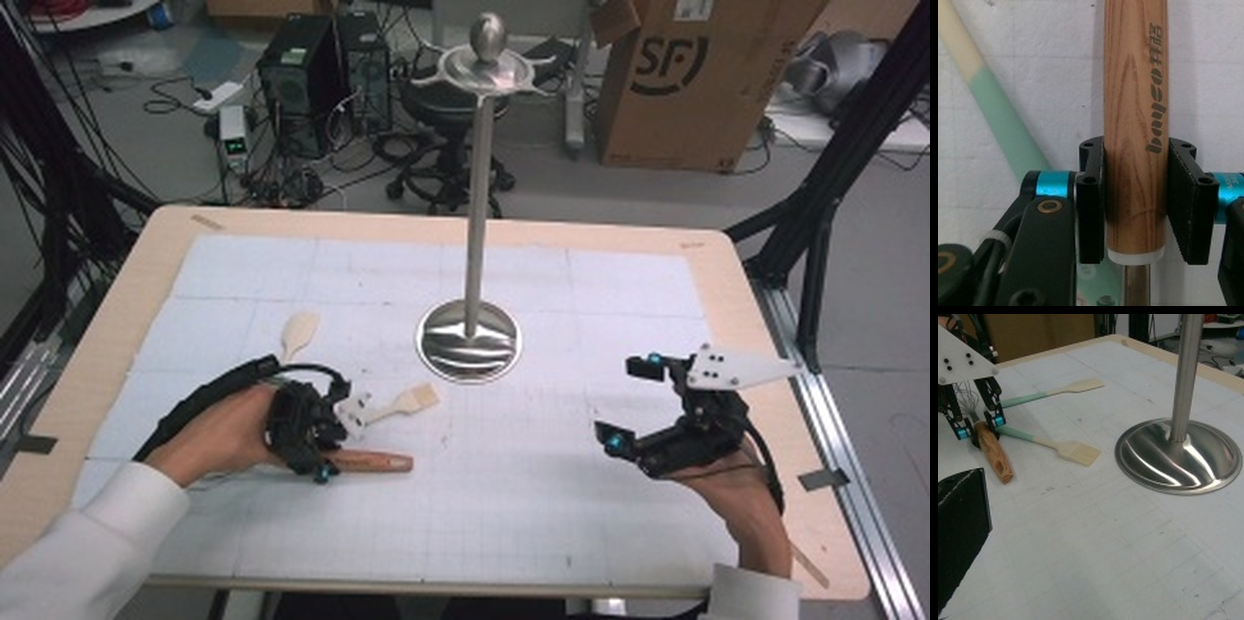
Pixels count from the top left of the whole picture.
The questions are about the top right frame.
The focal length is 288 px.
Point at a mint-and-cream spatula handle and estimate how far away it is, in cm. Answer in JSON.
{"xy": [982, 96], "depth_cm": 10.3}
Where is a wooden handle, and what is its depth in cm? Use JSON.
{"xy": [1137, 115], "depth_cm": 8.0}
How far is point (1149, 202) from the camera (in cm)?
8.2
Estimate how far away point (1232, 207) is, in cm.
6.9
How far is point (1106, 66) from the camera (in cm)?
8.4
